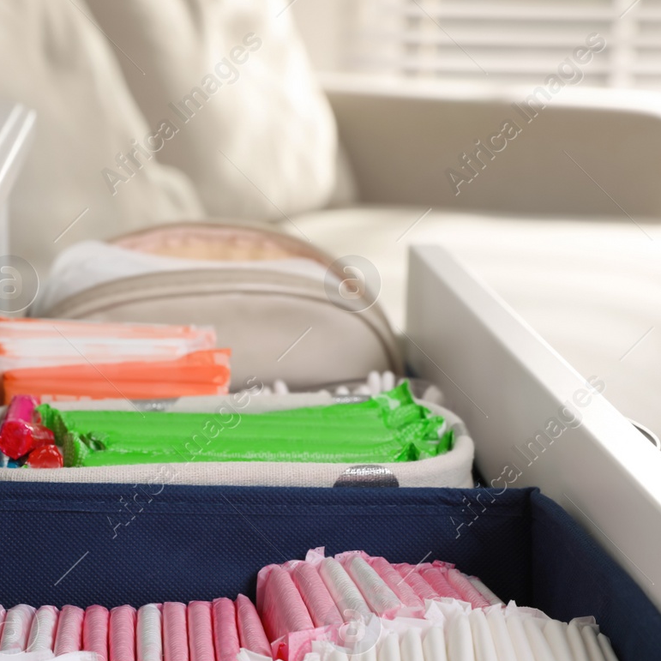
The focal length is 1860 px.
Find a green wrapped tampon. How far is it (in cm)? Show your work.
Pixel: (254, 436)
Edge pixels: (56, 436), (451, 432)
Span in the image = sqrt((451 - 56)^2 + (436 - 432)^2) = 395 px
Actual span ≈ 17.2 cm
Depth = focal length * actual span / span in the image = 1860 * 17.2 / 395 = 81.0 cm
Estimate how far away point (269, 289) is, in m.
1.04
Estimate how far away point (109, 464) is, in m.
0.79
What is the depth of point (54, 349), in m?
0.93
